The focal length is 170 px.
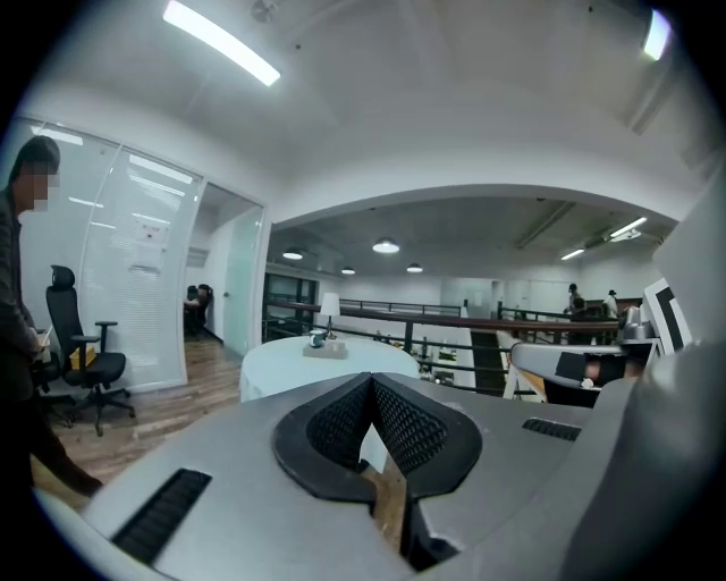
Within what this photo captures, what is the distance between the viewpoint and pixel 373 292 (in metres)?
6.434

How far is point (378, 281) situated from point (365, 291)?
60.6 cm

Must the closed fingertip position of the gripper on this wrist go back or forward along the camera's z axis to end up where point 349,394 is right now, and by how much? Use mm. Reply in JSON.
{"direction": "back", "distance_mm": 30}

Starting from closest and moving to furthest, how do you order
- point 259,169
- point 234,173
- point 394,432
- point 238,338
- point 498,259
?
point 394,432
point 234,173
point 259,169
point 238,338
point 498,259

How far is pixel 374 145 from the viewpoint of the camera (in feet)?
5.427

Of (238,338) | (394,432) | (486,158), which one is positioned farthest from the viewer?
(238,338)

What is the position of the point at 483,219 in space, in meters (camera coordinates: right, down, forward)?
(2.714, -1.656, 3.414)

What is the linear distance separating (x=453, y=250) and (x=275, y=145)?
528.8cm

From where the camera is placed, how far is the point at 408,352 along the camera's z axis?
140.6 centimetres

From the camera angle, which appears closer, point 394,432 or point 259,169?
point 394,432

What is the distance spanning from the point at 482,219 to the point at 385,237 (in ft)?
8.026

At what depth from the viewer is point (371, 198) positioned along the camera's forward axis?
5.304ft

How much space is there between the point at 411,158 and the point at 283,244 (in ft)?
14.029

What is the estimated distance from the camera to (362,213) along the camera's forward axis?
391.4 centimetres

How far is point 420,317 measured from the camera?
1.397 m

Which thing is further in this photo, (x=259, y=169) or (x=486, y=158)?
(x=259, y=169)

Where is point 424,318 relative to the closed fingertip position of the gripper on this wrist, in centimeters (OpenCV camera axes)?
(46.8, 18.1, 127.3)

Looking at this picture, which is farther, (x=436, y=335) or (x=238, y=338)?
(x=436, y=335)

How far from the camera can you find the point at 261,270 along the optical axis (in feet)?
7.047

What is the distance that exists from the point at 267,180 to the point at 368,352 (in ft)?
8.624

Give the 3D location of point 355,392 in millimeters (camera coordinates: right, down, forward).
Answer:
(-6, 55, 85)

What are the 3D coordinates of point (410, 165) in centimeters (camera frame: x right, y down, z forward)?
(41.7, -123.5, 145.1)

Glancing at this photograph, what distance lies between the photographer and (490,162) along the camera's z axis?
111.2 cm

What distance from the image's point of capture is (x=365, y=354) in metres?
1.041

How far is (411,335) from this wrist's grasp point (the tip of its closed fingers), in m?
1.400

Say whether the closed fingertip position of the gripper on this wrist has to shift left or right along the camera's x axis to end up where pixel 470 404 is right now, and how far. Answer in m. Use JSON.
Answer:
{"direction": "right", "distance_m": 0.038}

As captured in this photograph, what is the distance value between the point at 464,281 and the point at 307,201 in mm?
5322
